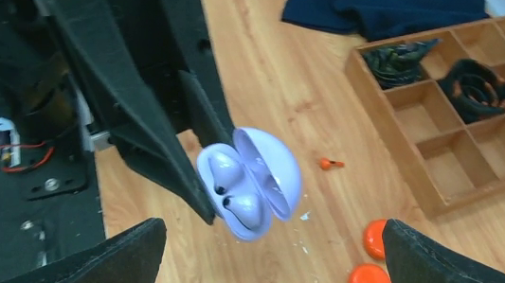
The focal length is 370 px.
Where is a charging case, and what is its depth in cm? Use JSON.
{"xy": [269, 166], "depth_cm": 15.9}
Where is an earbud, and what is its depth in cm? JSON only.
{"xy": [227, 172], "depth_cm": 16.5}
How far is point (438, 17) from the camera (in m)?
0.583
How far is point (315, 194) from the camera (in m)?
0.466
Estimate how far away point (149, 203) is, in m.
0.436
